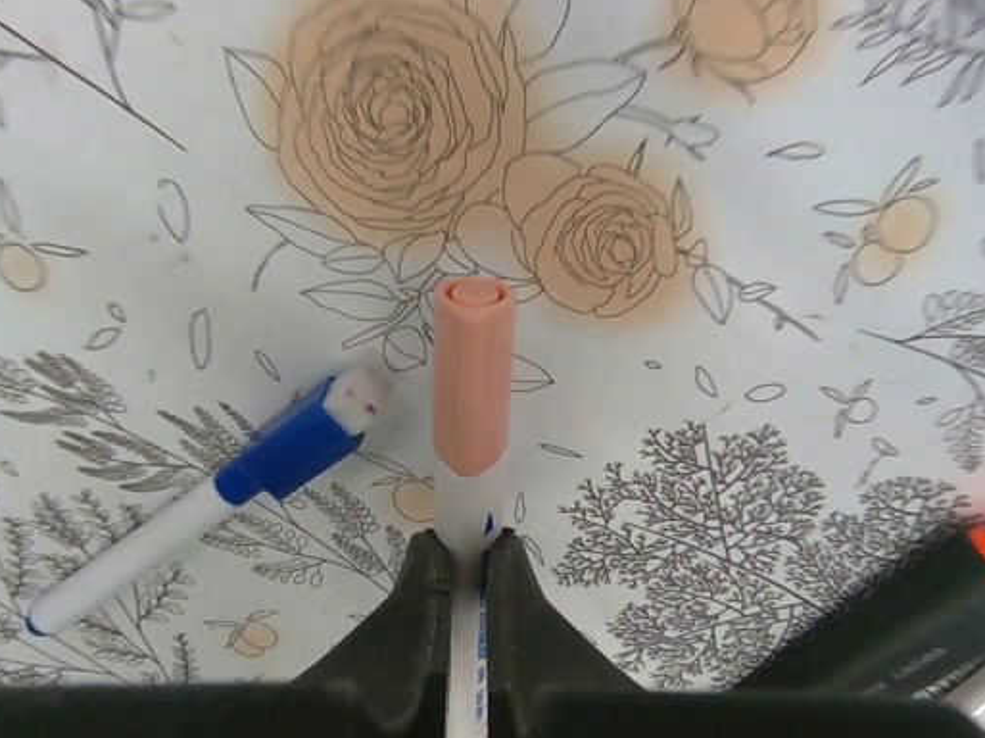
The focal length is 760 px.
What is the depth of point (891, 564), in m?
0.169
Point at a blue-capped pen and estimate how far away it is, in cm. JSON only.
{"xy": [319, 431], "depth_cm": 14.1}
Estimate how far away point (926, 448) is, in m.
0.152
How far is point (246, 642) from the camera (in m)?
0.191
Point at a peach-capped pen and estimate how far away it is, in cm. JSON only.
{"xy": [473, 348], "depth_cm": 11.1}
